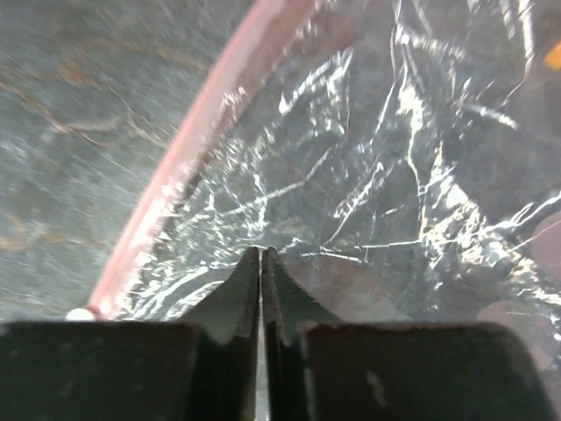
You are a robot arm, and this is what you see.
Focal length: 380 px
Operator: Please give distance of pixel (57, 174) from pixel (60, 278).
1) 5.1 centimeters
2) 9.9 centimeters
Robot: 1
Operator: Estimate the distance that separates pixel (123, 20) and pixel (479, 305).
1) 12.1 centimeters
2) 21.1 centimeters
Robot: 2
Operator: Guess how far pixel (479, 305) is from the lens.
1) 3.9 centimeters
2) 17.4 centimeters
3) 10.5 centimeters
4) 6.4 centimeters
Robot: 2
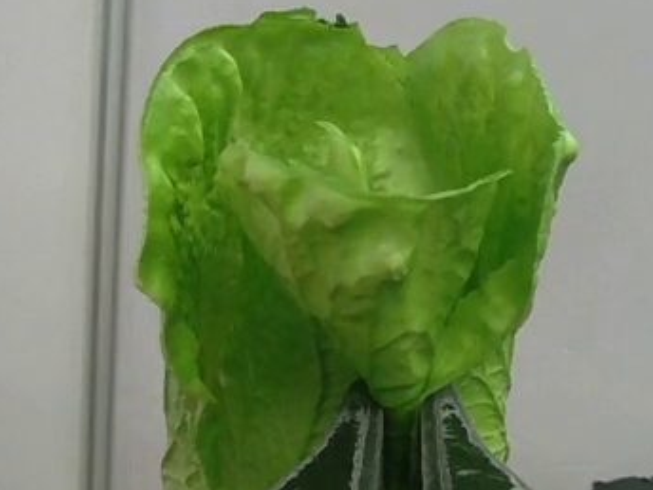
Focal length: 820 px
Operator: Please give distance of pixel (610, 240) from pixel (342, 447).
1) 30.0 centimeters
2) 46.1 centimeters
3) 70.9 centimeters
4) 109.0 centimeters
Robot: 3
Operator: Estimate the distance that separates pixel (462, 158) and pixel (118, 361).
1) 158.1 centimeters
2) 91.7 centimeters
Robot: 2
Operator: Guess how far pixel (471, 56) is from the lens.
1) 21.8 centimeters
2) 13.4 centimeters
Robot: 2
